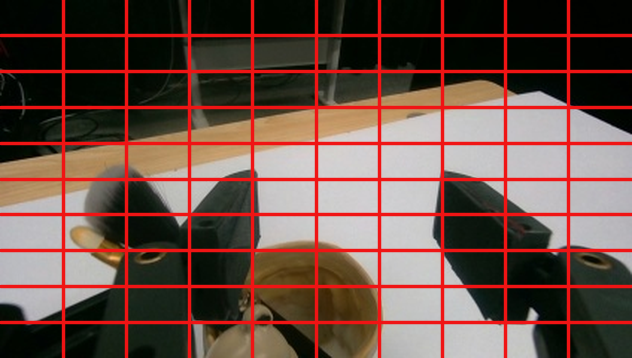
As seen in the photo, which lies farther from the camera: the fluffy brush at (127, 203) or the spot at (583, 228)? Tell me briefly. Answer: The spot at (583, 228) is deeper.
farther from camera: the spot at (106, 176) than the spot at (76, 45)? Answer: no
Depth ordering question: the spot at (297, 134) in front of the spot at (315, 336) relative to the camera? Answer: no
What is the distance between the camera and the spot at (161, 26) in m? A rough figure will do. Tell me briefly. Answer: That's 1.40 m.
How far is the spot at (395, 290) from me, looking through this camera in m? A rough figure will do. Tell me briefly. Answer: The spot at (395, 290) sits about 0.23 m away.
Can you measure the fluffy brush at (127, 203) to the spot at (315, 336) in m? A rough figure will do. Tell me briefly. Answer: Somewhere around 0.14 m.
